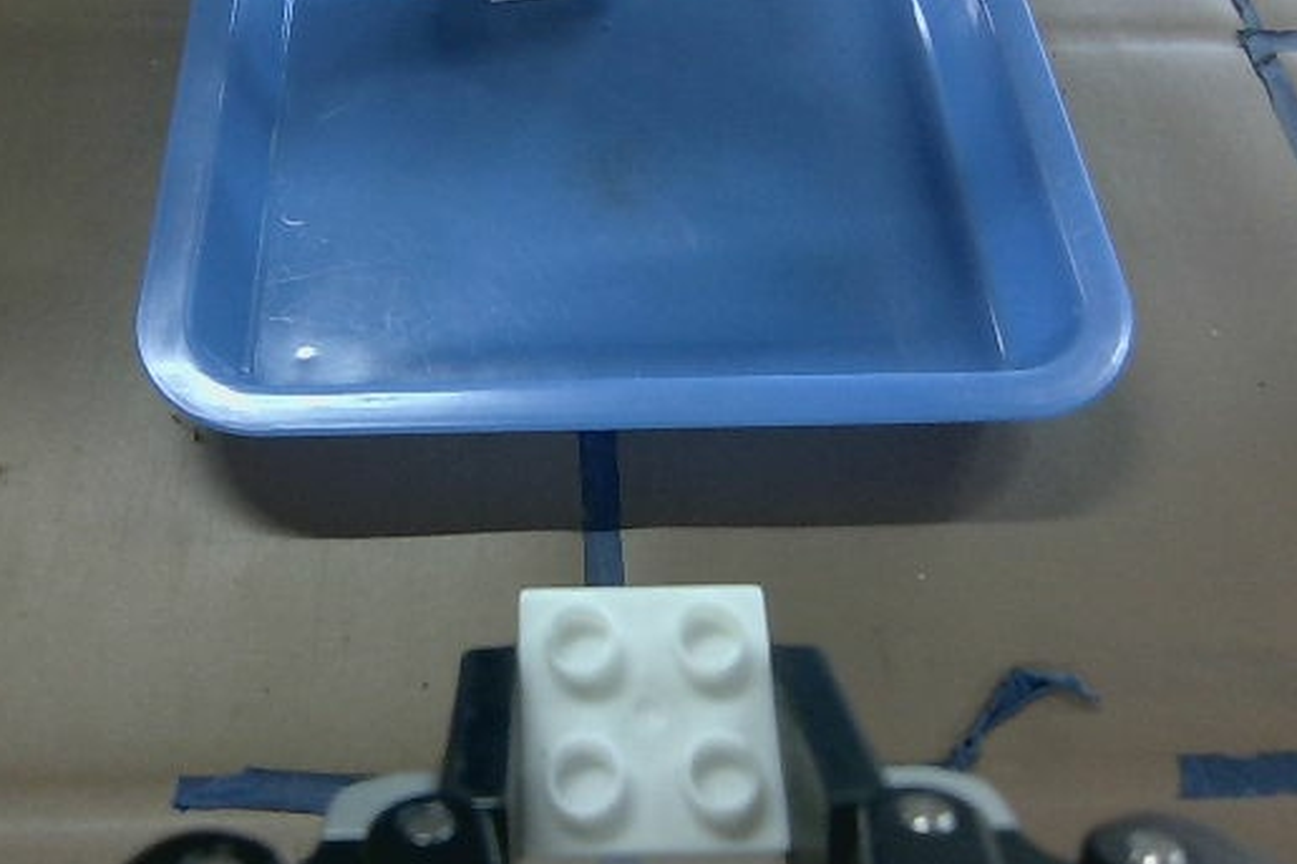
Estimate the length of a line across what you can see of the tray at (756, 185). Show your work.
Physical size ≈ 26.2 cm
Edge pixels: (181, 67), (1045, 63)
Size in the image = √((1045 − 181)² + (67 − 63)²) = 864 px
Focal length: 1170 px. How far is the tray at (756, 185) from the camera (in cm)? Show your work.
Depth = focal length × physical size ÷ size in the image = 1170 × 26.2 ÷ 864 = 35.5 cm
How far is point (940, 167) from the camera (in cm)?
37.5
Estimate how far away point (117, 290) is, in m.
0.346
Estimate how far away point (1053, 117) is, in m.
0.346
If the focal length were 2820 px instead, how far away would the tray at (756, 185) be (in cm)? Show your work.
Depth = focal length × physical size ÷ size in the image = 2820 × 26.2 ÷ 864 = 85.5 cm
